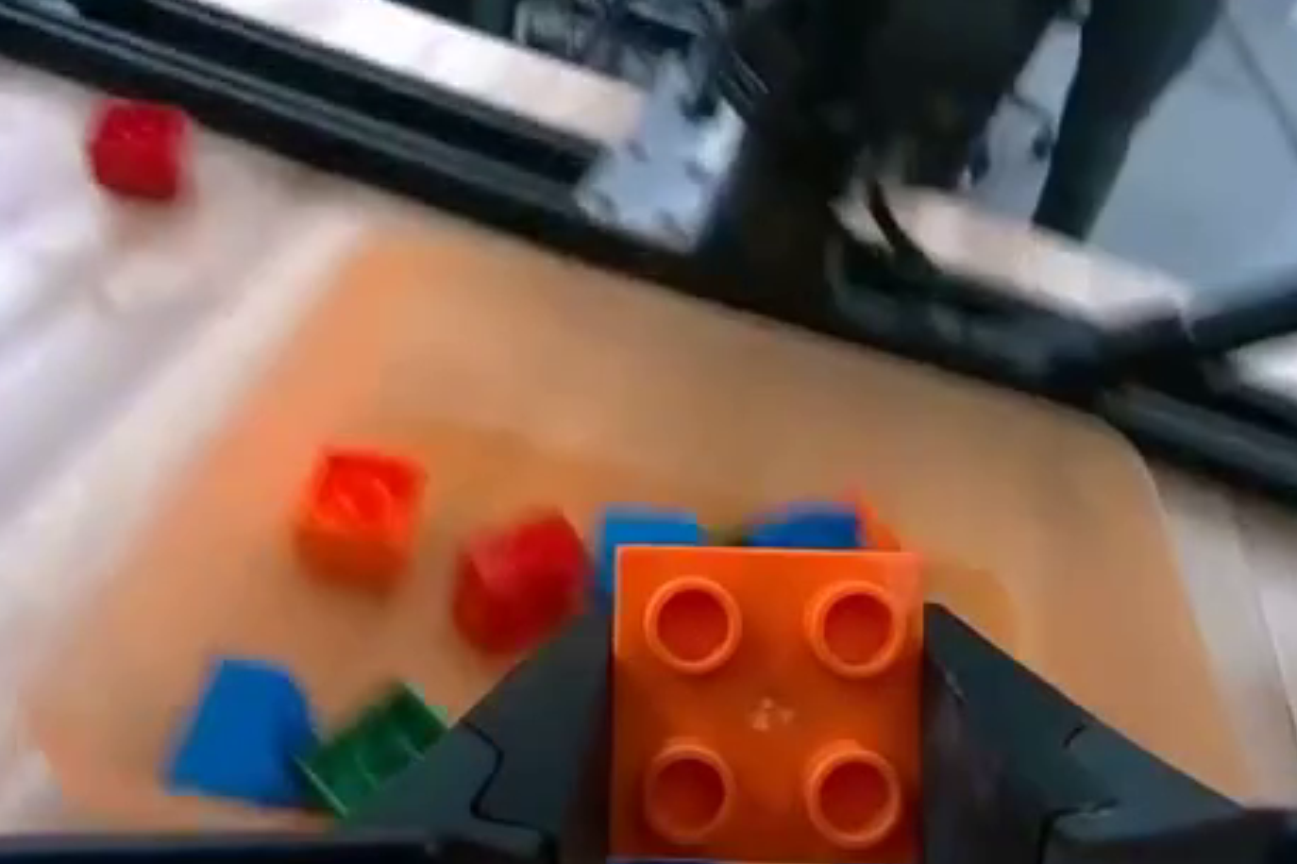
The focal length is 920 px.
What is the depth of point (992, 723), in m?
0.07
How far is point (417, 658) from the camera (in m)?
0.26
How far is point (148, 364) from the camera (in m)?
0.31
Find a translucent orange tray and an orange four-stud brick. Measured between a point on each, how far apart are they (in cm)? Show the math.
Translucent orange tray: pixel (992, 465), depth ≈ 31.2 cm
Orange four-stud brick: pixel (763, 701), depth ≈ 9.1 cm
Offset in the image plane ≈ 10.8 cm
Depth offset = 31.2 − 9.1 = 22.1 cm
Straight-line distance = √(offset in the image plane² + depth offset²) = √(10.8² + 22.1²) = 24.6 cm
